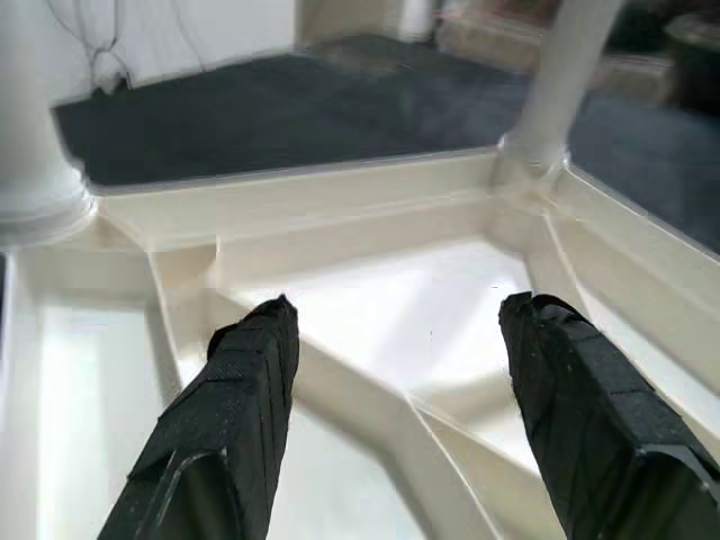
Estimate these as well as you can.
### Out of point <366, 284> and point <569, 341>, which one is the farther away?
Point <366, 284>.

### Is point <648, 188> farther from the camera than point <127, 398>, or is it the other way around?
Point <648, 188>.

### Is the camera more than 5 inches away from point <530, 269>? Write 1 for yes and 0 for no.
1

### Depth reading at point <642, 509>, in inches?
About 2.4 inches.

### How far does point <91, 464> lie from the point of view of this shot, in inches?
About 5.9 inches.

